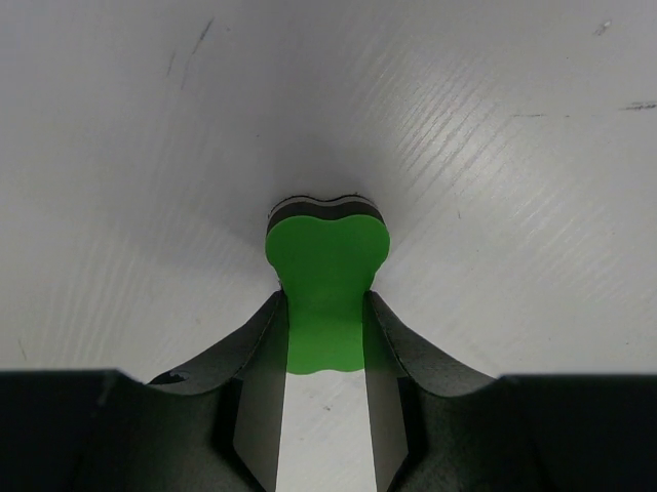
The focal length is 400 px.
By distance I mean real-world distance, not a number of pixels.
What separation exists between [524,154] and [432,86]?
3.7 cm

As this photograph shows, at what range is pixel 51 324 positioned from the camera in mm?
184

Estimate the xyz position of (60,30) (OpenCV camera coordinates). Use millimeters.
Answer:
(-78, -64, 114)

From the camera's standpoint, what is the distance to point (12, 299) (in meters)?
0.176

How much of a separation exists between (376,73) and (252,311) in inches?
4.14

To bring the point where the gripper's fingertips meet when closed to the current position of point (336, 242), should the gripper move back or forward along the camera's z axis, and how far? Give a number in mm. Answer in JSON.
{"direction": "back", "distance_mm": 21}

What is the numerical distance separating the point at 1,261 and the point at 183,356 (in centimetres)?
8.4

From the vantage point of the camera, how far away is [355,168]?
0.433ft

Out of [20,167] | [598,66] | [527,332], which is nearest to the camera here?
[598,66]

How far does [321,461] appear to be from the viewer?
0.236m

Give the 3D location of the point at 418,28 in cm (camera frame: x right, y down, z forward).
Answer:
(2.4, -6.1, 10.9)

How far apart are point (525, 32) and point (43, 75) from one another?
14.1 centimetres

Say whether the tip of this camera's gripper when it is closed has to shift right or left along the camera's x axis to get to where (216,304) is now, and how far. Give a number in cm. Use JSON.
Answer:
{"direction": "left", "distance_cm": 4.7}

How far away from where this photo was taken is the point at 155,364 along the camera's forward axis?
195mm

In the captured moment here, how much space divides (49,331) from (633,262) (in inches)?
9.80

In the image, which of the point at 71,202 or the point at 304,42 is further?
the point at 71,202

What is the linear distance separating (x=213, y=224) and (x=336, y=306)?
54 mm

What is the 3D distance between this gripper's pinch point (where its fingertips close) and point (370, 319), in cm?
2.9

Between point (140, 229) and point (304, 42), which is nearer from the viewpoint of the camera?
point (304, 42)

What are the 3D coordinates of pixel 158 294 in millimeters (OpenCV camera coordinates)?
(-72, 18, 169)

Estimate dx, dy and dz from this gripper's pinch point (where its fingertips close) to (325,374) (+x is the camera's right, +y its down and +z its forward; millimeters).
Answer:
(-1, 41, 42)

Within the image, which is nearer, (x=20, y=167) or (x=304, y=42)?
(x=304, y=42)

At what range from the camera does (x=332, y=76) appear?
4.61 inches

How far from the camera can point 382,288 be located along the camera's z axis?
160mm

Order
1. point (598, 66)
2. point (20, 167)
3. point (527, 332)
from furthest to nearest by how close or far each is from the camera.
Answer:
point (527, 332)
point (20, 167)
point (598, 66)

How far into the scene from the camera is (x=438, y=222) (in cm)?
14.2

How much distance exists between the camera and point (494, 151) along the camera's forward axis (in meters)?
0.127
